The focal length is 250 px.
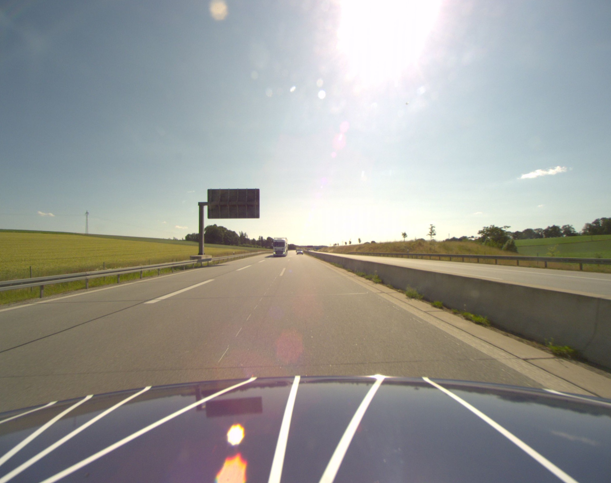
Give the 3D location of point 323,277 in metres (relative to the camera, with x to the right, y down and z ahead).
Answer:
(0.96, 2.00, 13.73)

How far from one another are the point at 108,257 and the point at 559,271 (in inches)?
2114

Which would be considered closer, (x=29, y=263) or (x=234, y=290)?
(x=234, y=290)

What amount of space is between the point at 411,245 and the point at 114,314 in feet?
164

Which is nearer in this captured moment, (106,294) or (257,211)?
(106,294)

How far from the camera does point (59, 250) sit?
50806 millimetres

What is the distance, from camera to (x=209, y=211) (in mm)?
33205

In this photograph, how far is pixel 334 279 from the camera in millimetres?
13055

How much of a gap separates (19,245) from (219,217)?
63991 mm

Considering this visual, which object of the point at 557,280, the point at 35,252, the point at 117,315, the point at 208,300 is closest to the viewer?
the point at 117,315

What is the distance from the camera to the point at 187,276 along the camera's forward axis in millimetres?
16215

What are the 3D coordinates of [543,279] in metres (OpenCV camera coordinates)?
(11.45, 1.86, 12.35)

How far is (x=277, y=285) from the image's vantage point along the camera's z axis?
36.6ft

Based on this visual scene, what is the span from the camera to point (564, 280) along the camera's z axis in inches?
478

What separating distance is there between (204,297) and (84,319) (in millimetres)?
3350

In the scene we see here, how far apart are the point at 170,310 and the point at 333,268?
14454 millimetres

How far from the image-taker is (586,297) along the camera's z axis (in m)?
8.25

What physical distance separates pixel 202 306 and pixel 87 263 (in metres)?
34.6

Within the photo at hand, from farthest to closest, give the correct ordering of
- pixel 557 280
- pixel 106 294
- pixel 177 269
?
1. pixel 177 269
2. pixel 557 280
3. pixel 106 294

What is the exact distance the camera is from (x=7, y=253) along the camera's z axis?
38898 millimetres

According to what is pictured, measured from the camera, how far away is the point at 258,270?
19363 millimetres

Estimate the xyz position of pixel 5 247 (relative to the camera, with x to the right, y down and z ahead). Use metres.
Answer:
(-67.15, 1.21, 53.25)
